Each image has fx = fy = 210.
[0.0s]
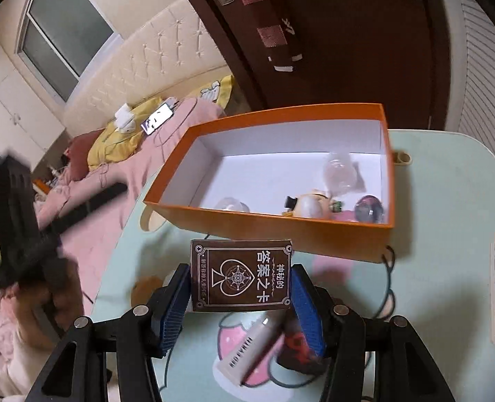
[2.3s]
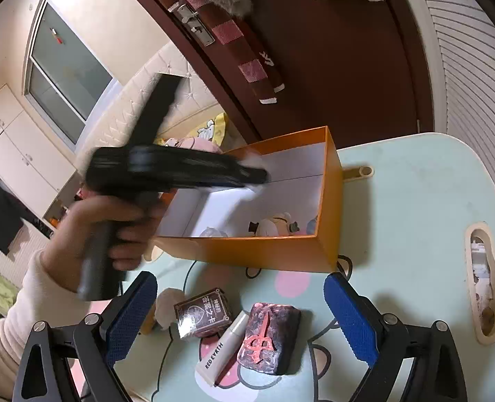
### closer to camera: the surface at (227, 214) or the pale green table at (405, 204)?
the pale green table at (405, 204)

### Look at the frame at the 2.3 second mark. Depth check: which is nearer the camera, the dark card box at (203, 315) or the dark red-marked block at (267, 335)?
the dark red-marked block

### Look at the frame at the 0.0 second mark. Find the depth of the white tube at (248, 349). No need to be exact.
14 cm

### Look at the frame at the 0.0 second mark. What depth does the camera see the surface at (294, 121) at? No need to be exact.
22 cm

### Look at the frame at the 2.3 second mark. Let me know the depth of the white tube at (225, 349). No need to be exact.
15 cm

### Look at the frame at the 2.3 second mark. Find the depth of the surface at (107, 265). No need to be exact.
15 cm

